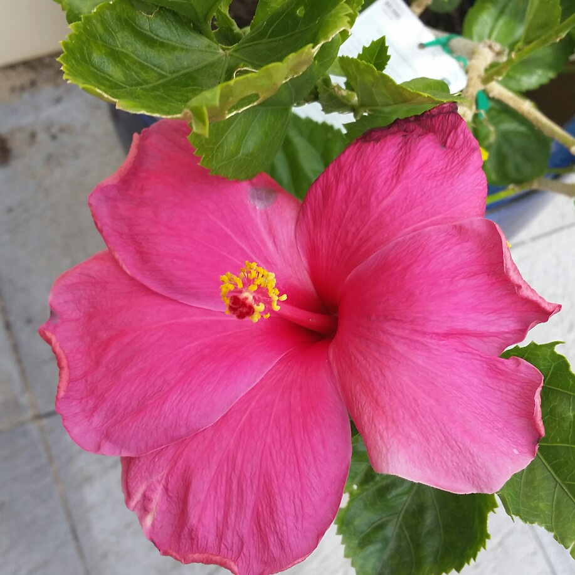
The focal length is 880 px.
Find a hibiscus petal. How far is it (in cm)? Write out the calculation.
Location: (149, 359)
Endpoints: (53, 350), (311, 340)
Size in pixels = √((311 - 53)² + (350 - 340)²) = 258 px
Real size ≈ 6.7 cm
Distance from the camera = focal length · real size / size in pixels = 880 · 6.7 / 258 = 22.9 cm
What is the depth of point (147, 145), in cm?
23.3
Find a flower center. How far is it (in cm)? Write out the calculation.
Location: (251, 293)
Endpoints: (221, 285), (284, 300)
Size in pixels = √((284 - 221)² + (300 - 285)²) = 65 px
Real size ≈ 1.7 cm
Distance from the camera = focal length · real size / size in pixels = 880 · 1.7 / 65 = 23.0 cm
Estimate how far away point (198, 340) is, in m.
0.233
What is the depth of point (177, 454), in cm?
22.9
